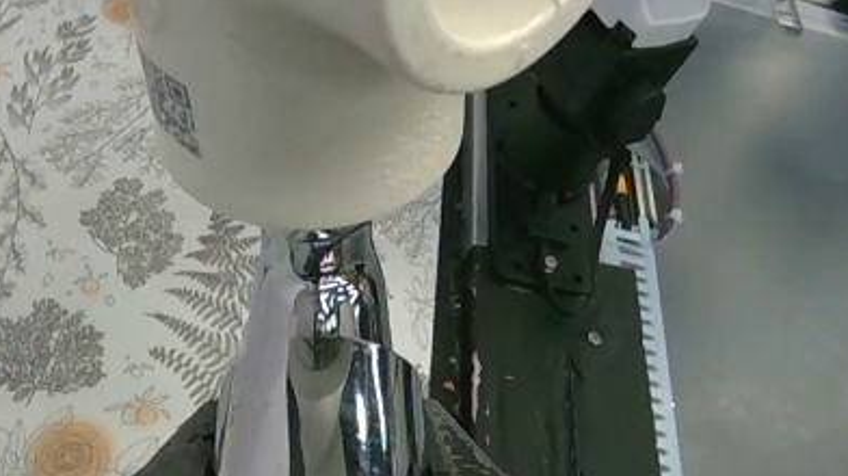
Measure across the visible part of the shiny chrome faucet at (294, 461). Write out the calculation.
True size ≈ 2.8 cm
Edge pixels: (215, 461), (425, 461)
Apparent size = 425 - 215 = 210 px
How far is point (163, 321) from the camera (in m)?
0.460
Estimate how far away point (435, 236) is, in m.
0.535
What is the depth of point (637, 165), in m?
0.599
